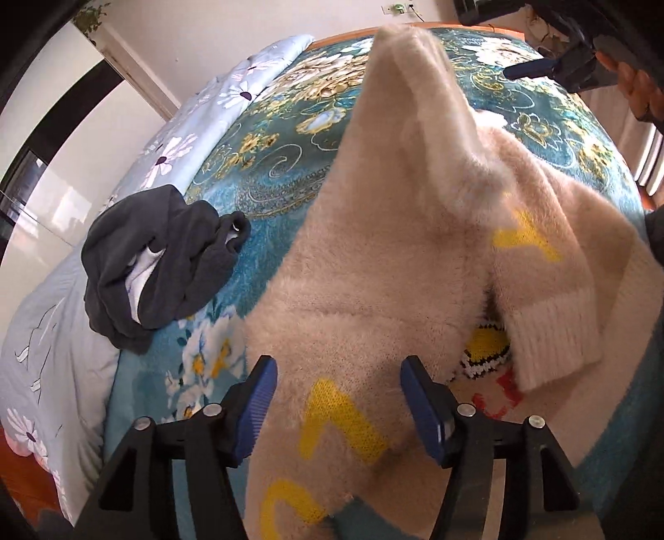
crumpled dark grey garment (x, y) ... (158, 258)
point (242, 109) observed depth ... 0.50 m
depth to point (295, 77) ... 0.50 m
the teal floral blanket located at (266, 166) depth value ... 0.34 m
